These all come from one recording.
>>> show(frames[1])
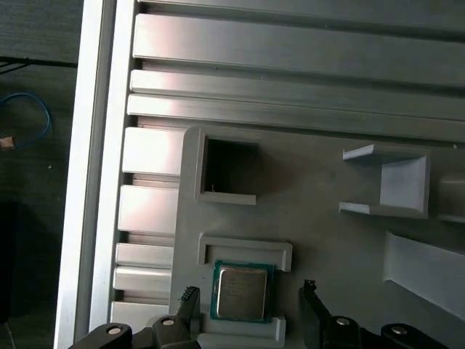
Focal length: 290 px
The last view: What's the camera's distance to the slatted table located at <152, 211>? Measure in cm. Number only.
19.6
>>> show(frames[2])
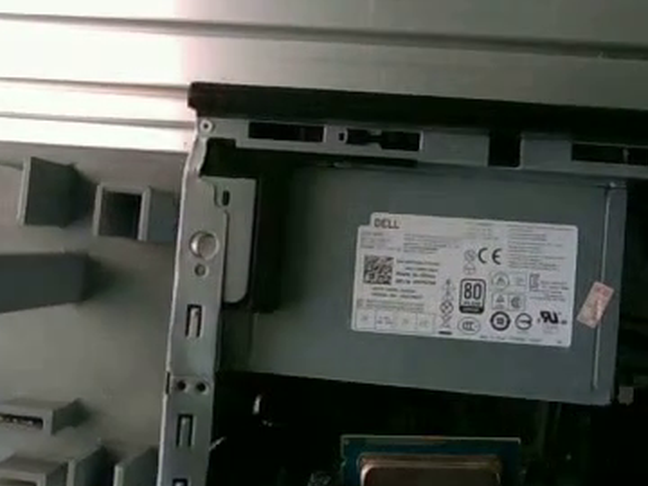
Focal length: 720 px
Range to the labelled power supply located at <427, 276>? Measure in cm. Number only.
25.5
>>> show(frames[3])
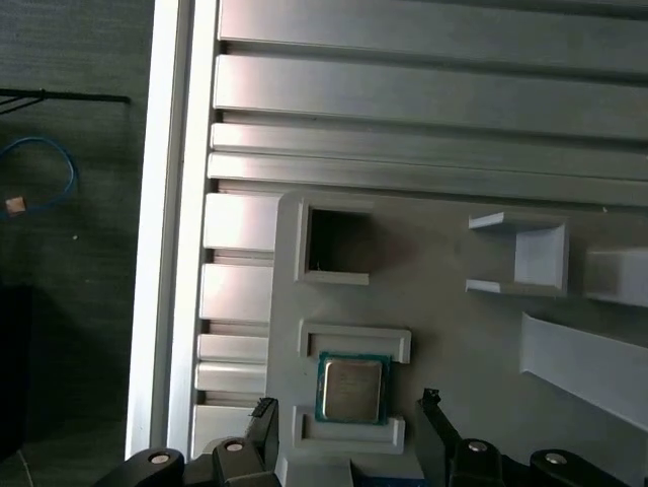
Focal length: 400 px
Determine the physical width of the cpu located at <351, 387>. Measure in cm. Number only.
3.6
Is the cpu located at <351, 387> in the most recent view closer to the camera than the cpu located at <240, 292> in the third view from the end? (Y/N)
N.
